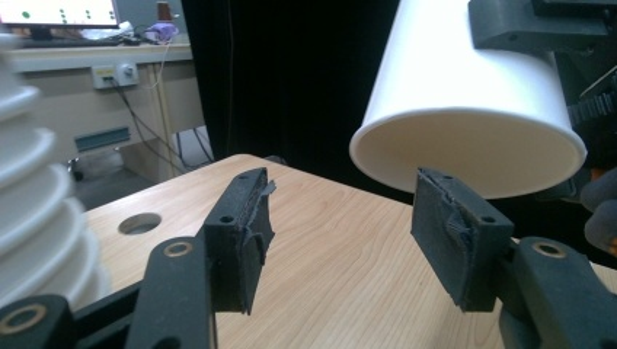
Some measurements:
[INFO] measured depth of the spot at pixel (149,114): 1.443 meters
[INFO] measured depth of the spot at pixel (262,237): 0.086 meters
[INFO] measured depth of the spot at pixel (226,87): 1.371 meters
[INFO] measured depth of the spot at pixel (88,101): 1.236 meters
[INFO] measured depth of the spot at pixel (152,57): 1.365 meters
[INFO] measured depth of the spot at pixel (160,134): 1.516 meters
